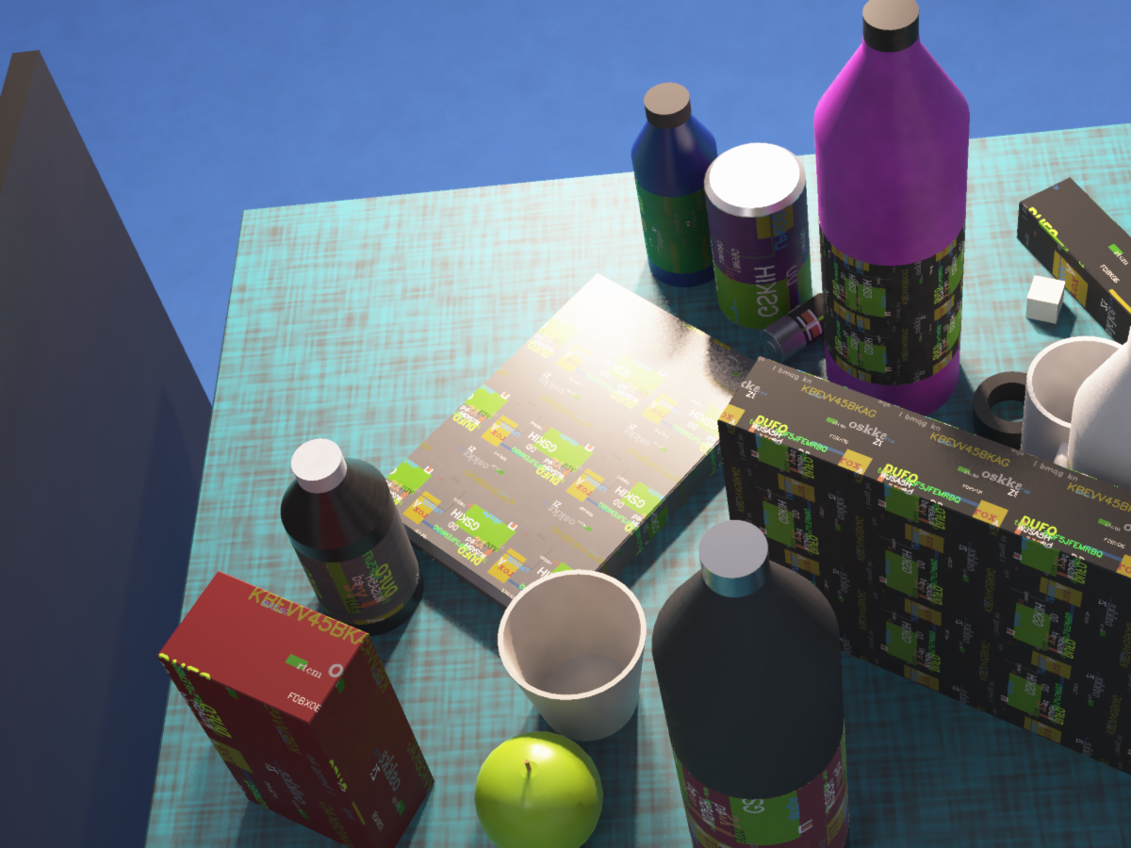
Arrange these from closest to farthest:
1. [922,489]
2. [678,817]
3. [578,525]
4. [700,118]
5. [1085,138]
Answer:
[922,489], [678,817], [578,525], [1085,138], [700,118]

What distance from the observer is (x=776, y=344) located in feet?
4.056

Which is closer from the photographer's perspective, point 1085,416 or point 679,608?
point 679,608

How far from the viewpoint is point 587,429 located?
120.9cm

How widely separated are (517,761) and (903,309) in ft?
1.179

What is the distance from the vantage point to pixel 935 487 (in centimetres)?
94.1

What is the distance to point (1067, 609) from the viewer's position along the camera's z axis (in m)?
0.943

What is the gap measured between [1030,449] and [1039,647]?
0.541 feet

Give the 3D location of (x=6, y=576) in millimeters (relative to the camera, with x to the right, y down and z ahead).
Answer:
(-359, 98, 1179)

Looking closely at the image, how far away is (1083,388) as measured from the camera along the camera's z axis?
3.167 feet

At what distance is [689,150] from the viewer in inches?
47.78

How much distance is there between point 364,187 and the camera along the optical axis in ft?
8.779

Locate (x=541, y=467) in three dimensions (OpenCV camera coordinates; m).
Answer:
(-0.016, 0.029, 1.196)

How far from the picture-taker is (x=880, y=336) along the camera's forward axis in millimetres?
1140

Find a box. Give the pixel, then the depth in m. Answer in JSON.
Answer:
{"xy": [300, 713], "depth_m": 0.937}

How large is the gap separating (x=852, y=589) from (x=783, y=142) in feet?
5.394

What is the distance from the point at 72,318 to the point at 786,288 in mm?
513

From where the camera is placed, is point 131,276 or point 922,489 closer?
point 922,489
